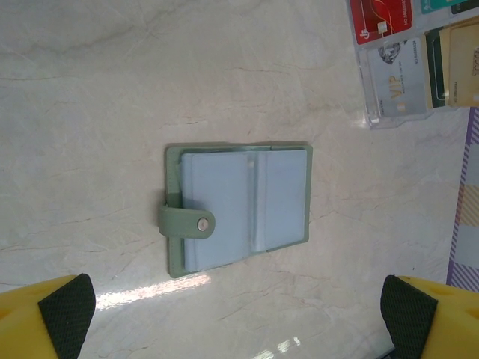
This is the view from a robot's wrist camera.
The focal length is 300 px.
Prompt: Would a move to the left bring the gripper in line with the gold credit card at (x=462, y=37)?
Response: Nope

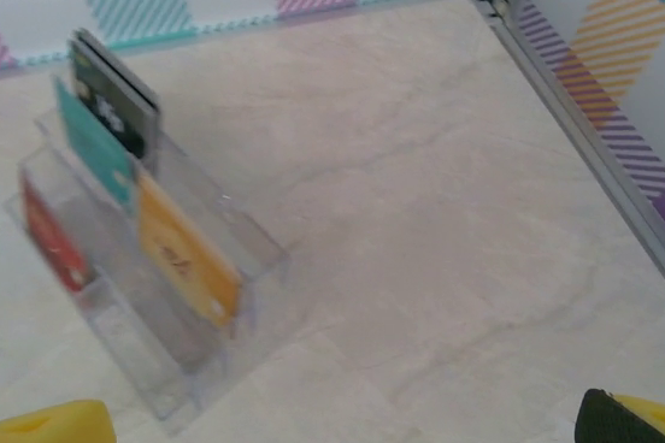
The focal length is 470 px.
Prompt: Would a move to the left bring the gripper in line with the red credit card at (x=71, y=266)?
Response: Yep

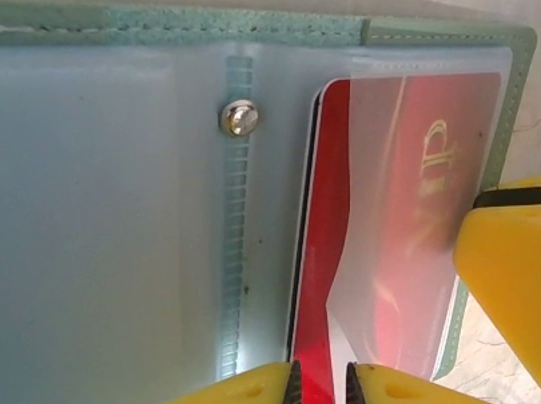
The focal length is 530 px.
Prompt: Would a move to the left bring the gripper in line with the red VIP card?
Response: Nope

